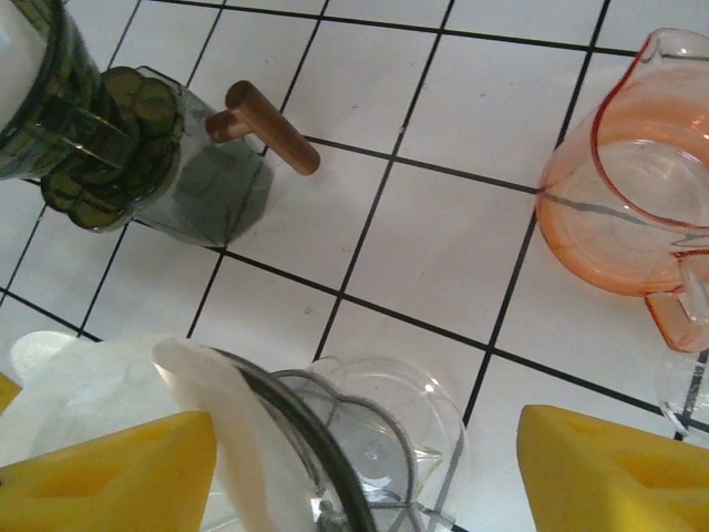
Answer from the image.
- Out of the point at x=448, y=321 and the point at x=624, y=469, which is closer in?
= point at x=624, y=469
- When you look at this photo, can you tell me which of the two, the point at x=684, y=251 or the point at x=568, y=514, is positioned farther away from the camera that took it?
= point at x=684, y=251
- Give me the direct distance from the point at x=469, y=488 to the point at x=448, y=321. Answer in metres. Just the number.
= 0.094
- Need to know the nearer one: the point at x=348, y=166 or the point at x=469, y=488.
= point at x=469, y=488
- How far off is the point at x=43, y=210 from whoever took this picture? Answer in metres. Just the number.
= 0.394
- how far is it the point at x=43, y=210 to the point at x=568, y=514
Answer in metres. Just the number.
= 0.463
